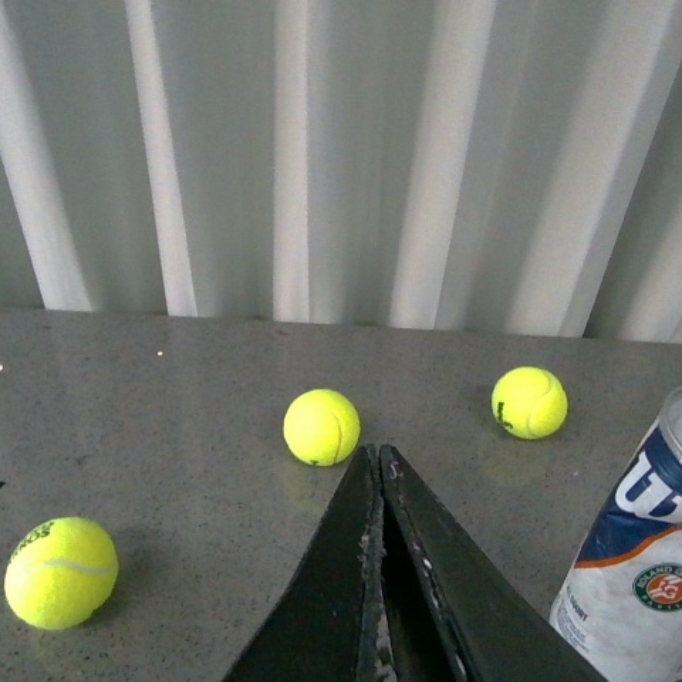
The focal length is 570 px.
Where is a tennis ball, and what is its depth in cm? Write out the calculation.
Location: (63, 567)
Edge pixels: (25, 537), (96, 608)
Size in pixels = √((96 - 25)² + (608 - 537)²) = 100 px
Real size ≈ 6.4 cm
Depth = focal length × real size / size in pixels = 570 × 6.4 / 100 = 36.5 cm
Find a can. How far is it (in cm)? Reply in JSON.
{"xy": [672, 567], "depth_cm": 27.1}
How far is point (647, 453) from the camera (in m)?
0.256
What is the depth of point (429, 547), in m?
0.073
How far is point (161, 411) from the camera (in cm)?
56.3
